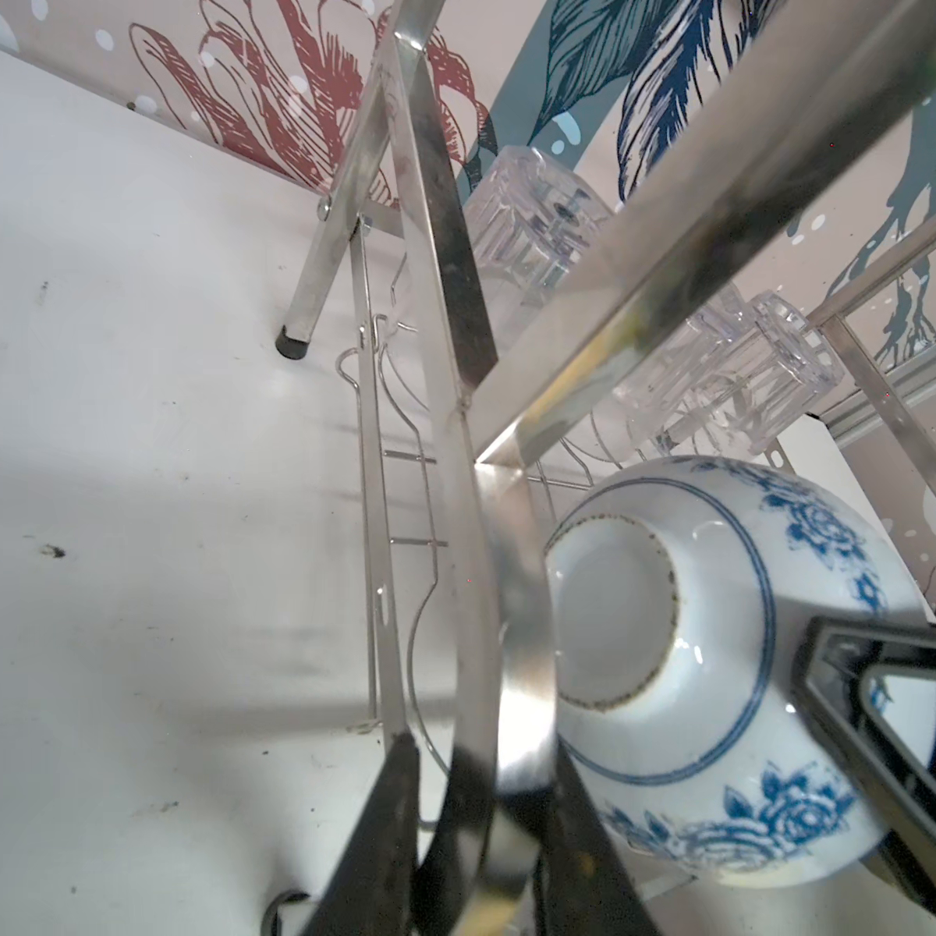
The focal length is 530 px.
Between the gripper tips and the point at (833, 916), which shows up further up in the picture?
the gripper tips
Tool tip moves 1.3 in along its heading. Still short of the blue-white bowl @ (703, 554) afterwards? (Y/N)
Y
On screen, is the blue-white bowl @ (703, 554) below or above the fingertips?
above
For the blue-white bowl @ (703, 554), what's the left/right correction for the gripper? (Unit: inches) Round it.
2 in right
